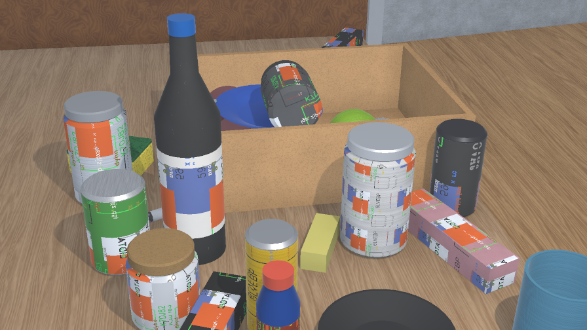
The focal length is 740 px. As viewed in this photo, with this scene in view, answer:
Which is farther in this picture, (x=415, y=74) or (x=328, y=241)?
(x=415, y=74)

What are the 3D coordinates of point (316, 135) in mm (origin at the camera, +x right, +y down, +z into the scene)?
(30, -40, 978)

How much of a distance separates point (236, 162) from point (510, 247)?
37.1 cm

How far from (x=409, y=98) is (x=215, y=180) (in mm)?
496

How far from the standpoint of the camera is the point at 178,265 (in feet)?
2.478

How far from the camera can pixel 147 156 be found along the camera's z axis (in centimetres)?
110.9

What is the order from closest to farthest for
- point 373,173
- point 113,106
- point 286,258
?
point 286,258, point 373,173, point 113,106

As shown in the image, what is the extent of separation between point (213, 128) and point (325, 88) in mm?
469

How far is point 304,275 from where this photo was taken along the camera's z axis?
0.888 meters

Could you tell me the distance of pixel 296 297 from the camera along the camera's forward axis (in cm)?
70.0

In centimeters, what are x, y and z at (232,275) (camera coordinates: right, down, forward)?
(-6.8, 12.4, 82.2)

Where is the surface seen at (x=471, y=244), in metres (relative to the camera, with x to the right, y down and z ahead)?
(0.213, 0.095, 0.884)

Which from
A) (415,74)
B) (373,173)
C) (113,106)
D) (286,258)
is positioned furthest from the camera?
(415,74)

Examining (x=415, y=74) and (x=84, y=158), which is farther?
(x=415, y=74)

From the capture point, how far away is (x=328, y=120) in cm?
126.6

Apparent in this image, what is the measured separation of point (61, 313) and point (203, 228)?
186 mm

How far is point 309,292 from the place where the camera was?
0.860 meters

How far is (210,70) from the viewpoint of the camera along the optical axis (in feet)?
3.987

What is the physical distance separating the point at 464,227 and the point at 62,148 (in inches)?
25.30

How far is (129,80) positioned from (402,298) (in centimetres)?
80.3

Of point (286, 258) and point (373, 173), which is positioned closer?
point (286, 258)

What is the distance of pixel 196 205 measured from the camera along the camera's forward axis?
863 millimetres

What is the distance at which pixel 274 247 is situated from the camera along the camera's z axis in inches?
28.04
